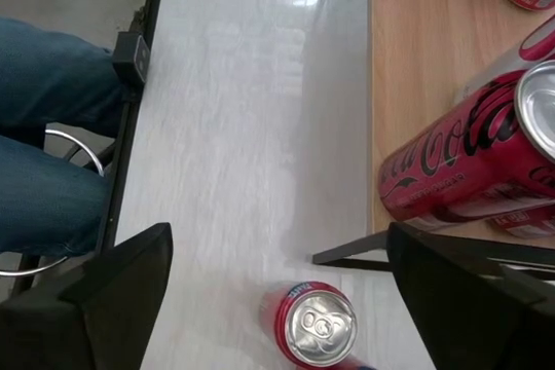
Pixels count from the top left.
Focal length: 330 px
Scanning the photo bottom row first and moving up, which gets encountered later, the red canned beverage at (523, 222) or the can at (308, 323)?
The red canned beverage
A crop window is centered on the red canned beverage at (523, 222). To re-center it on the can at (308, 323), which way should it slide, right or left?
Left
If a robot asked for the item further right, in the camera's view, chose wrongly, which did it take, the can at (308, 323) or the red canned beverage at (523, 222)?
The can
